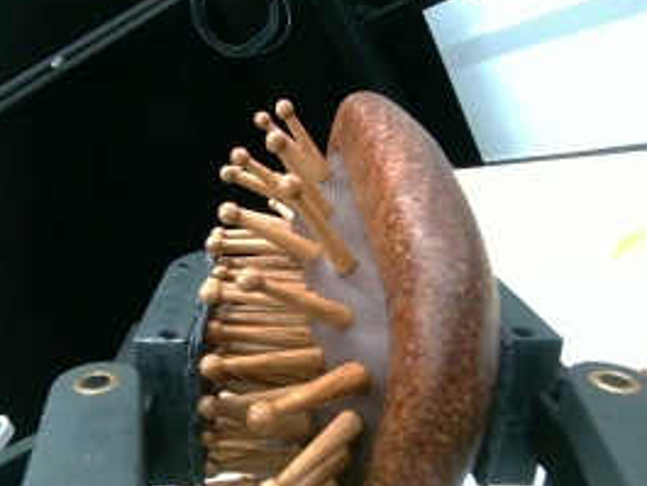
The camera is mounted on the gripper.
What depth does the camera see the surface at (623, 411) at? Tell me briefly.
Roughly 7.0cm.
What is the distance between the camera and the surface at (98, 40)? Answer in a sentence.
It's 114.6cm away.
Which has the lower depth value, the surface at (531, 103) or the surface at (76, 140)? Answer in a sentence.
The surface at (76, 140) is the nearer one.
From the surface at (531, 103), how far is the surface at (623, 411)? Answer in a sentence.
I'd say 165.4cm.
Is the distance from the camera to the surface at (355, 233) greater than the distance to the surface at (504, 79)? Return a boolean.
false
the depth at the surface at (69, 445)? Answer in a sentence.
I'd estimate 5.8cm.
